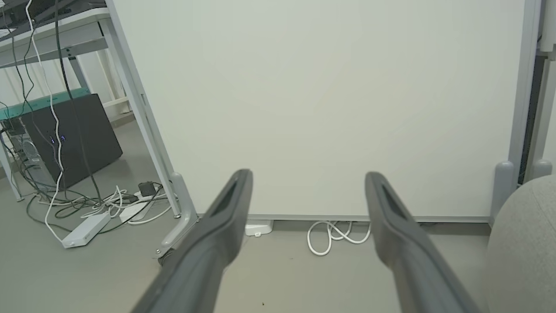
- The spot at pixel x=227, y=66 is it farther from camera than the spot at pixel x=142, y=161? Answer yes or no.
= no
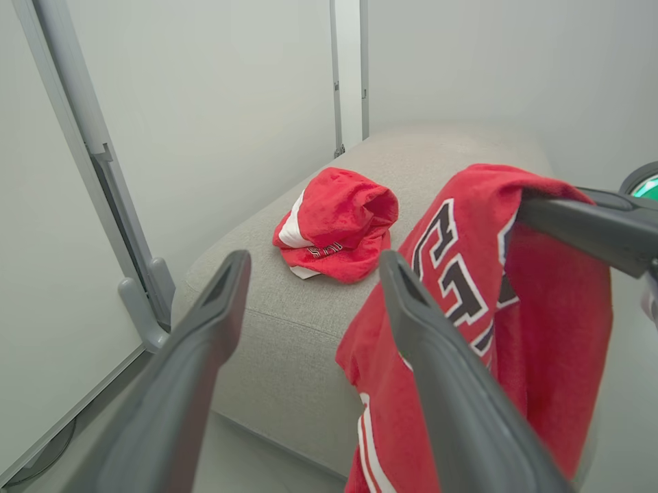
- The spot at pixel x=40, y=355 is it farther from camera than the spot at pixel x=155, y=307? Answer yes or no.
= no
